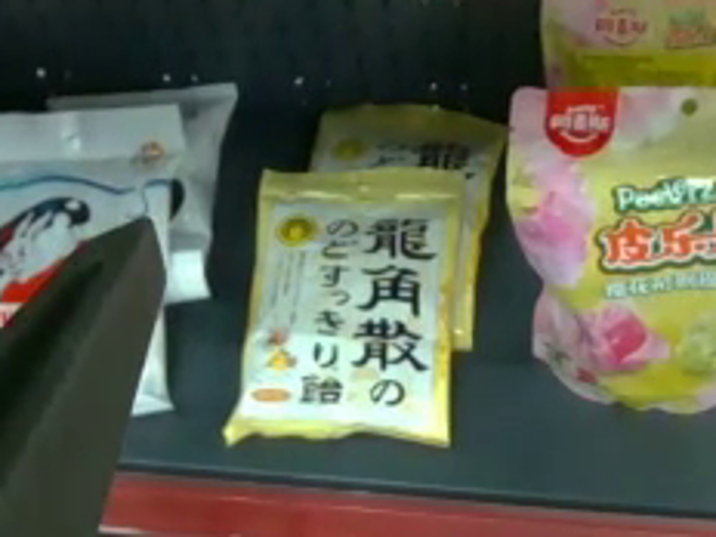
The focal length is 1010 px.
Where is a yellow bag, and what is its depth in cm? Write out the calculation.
Position in the image: (350, 307)
Endpoints: (251, 294), (453, 322)
Size in pixels = sqrt((453 - 251)^2 + (322 - 294)^2) = 204 px
Real size: about 12.7 cm
Distance from the camera = focal length * real size / size in pixels = 1010 * 12.7 / 204 = 62.9 cm
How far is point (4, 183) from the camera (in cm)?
65.0
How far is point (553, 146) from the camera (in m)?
0.50
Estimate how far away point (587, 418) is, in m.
0.61
